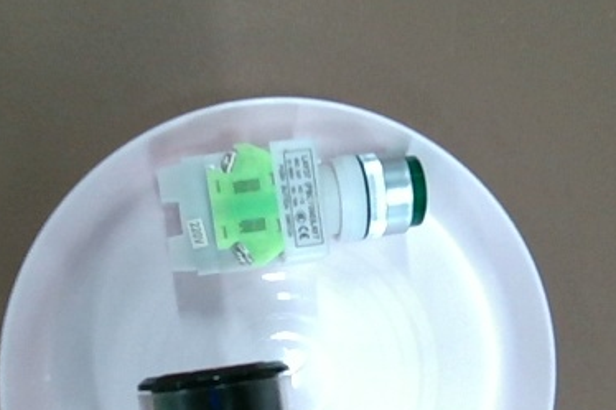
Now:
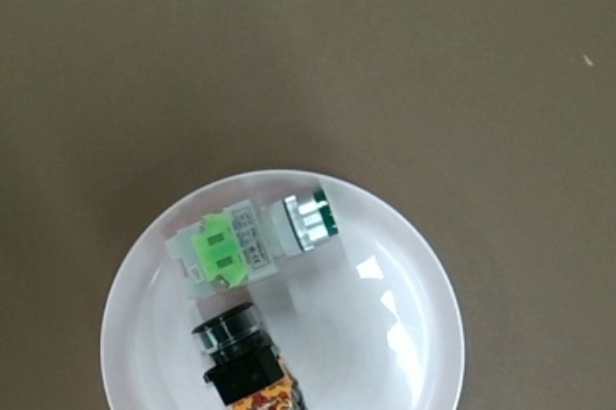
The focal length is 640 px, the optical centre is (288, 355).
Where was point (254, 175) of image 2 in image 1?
[319, 106]
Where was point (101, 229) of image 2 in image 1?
[46, 125]
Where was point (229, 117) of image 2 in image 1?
[289, 15]
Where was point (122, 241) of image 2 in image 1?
[78, 152]
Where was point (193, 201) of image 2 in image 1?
[215, 118]
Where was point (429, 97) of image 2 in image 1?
[562, 76]
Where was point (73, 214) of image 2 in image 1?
[4, 88]
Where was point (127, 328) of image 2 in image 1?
[58, 290]
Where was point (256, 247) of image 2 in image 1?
[307, 214]
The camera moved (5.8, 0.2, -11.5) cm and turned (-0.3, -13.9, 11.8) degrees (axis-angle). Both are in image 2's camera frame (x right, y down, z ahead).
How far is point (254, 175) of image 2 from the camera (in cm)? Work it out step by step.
Match in image 1: (319, 106)
Lens distortion: small
Corrected for the turn = (319, 106) rotated by (0.3, 13.9, -11.8) degrees = (424, 77)
Parallax in x = 424 - 254 = 170 px
Pixels from centre = 424 - 288 = 136 px
Depth = (focal length * move right - pixels from centre * move ahead) / parallax = (640 * 5.8 - 136 * (-11.5)) / 170 = (3712 - (-1564)) / 170 = 5276 / 170 = 31.0 cm
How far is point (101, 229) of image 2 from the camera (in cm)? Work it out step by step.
Match in image 1: (46, 125)
Lens distortion: small
Corrected for the turn = (46, 125) rotated by (0.3, 13.9, -11.8) degrees = (172, 172)
Parallax in x = 172 - 101 = 71 px
Pixels from centre = 172 - 288 = -116 px
Depth = (focal length * move right - pixels from centre * move ahead) / parallax = (640 * 5.8 - (-116) * (-11.5)) / 71 = (3712 - 1334) / 71 = 2378 / 71 = 33.5 cm
